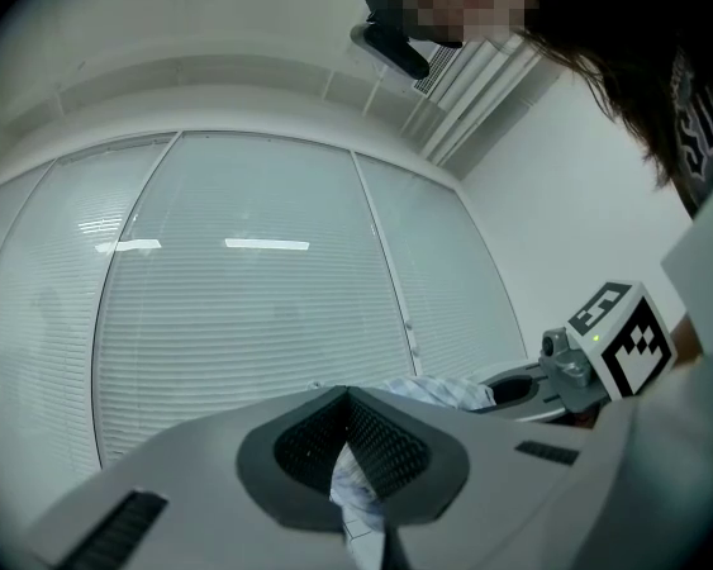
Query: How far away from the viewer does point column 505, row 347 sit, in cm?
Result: ~99.9 cm
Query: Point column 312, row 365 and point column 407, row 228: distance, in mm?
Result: ~862 mm
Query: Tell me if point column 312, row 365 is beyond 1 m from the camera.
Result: no
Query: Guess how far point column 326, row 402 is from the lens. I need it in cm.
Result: ~8.7 cm
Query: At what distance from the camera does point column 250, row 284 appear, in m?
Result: ~0.559 m
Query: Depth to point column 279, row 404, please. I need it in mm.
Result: ~78 mm
